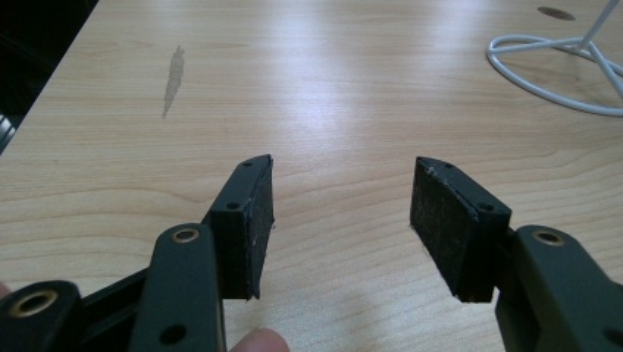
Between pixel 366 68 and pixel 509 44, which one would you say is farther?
pixel 509 44

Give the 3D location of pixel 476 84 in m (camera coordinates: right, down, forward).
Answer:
(0.133, -0.074, 0.256)

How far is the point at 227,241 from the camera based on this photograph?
77 mm

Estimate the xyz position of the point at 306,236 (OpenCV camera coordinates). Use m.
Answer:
(-0.002, 0.026, 0.140)

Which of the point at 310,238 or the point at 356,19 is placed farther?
the point at 356,19

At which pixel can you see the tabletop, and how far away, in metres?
(331,88), 0.227 metres

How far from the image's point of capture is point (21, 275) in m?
0.12

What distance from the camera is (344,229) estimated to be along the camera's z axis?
5.70 inches

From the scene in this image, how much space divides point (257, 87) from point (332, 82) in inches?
2.15

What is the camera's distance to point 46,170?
0.15 metres

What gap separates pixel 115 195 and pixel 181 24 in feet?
0.63

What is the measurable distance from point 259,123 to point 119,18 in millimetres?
183

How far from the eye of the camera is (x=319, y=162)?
173 mm

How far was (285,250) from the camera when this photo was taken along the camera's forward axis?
13.4 centimetres

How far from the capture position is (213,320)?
0.162ft

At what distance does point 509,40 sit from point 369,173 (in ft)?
0.90

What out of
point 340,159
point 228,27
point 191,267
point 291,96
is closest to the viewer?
point 191,267

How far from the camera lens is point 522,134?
0.21 meters
